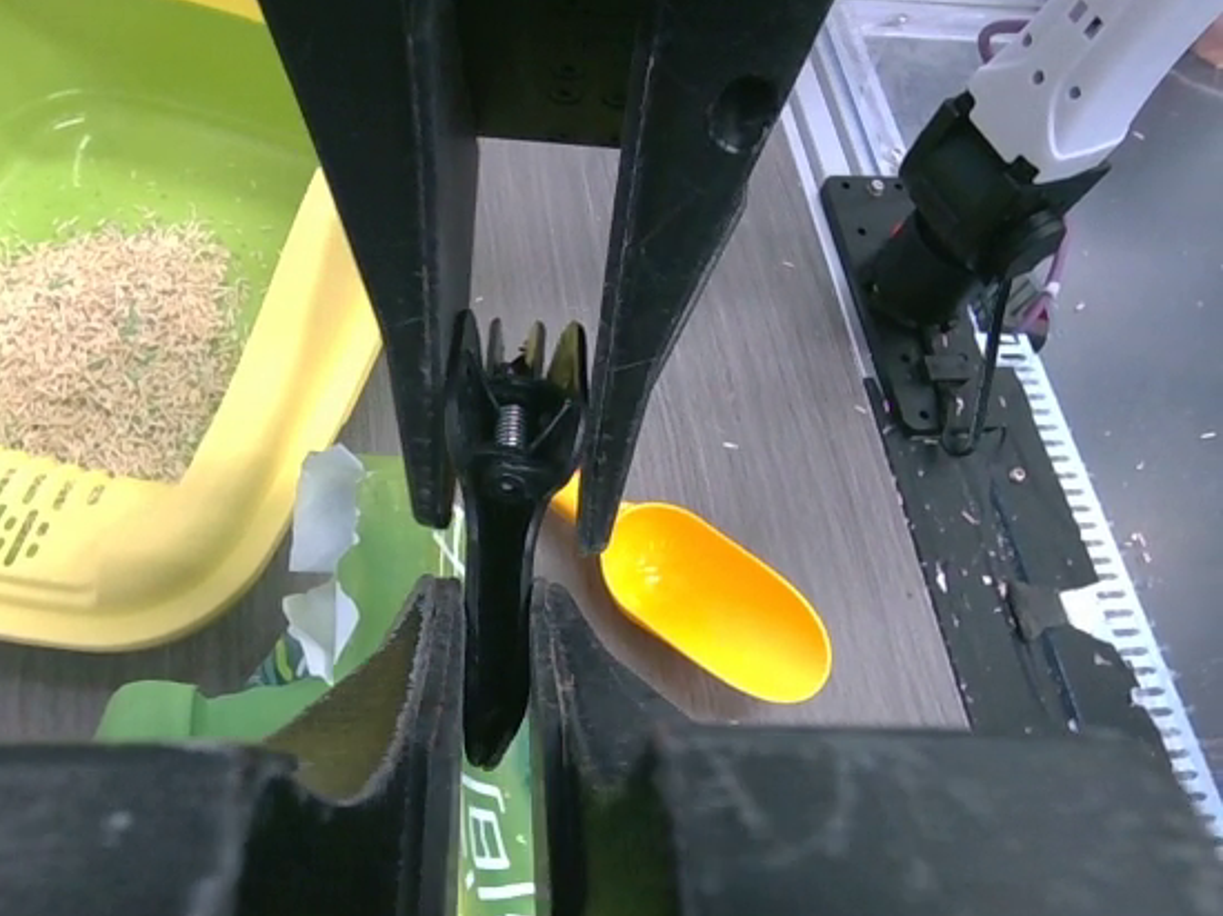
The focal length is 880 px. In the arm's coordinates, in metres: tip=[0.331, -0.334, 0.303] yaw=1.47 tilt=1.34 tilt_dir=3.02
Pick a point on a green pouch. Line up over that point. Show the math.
Green pouch: at (394, 552)
Where the gripper would land: (493, 598)
Gap right in the image ≈ -0.022 m
Gap up in the image ≈ 0.047 m
Image right, in the arm's axes = (cos(yaw), sin(yaw)) = (cos(1.47), sin(1.47)) = (0.101, 0.995)
Image up, in the arm's axes = (-sin(yaw), cos(yaw)) = (-0.995, 0.101)
Move = gap right × image right + gap up × image up = -0.022 × (0.101, 0.995) + 0.047 × (-0.995, 0.101) = (-0.049, -0.017) m
Goal = tip + move = (0.331, -0.334) + (-0.049, -0.017) = (0.282, -0.351) m
Length of the move = √((-0.049)² + (-0.017)²) = 0.052 m
Lined up before the move (within 0.02 m)? 0.052 ≥ 0.02, so no
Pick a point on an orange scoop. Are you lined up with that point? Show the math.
Orange scoop: at (677, 574)
Where the gripper would land: (493, 598)
Gap right in the image ≈ 0.113 m
Gap up in the image ≈ 0.111 m
Image right, in the arm's axes = (cos(yaw), sin(yaw)) = (cos(1.47), sin(1.47)) = (0.101, 0.995)
Image up, in the arm's axes = (-sin(yaw), cos(yaw)) = (-0.995, 0.101)
Move = gap right × image right + gap up × image up = 0.113 × (0.101, 0.995) + 0.111 × (-0.995, 0.101) = (-0.099, 0.124) m
Goal = tip + move = (0.331, -0.334) + (-0.099, 0.124) = (0.232, -0.210) m
Length of the move = √((-0.099)² + 0.124²) = 0.159 m
Lined up (within 0.02 m)? 0.159 ≥ 0.02, so no
